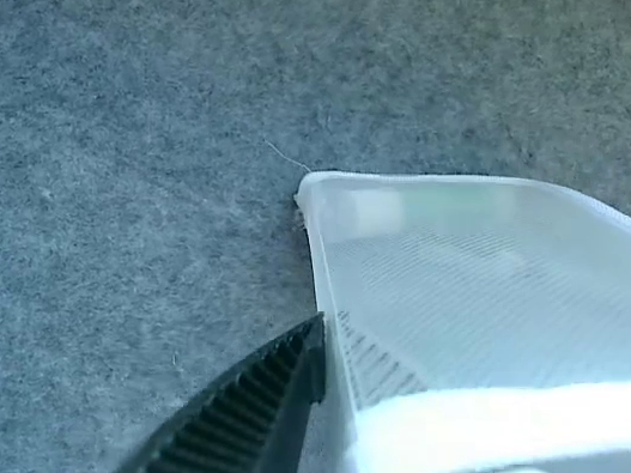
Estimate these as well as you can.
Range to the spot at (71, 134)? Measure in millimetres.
approximately 261 millimetres
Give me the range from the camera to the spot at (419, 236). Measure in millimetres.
approximately 245 millimetres
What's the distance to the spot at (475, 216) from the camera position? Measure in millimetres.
approximately 256 millimetres
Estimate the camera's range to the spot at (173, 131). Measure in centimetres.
approximately 26.3 centimetres
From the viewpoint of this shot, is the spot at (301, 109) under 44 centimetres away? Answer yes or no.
yes
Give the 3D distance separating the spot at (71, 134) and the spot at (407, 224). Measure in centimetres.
approximately 16.2 centimetres
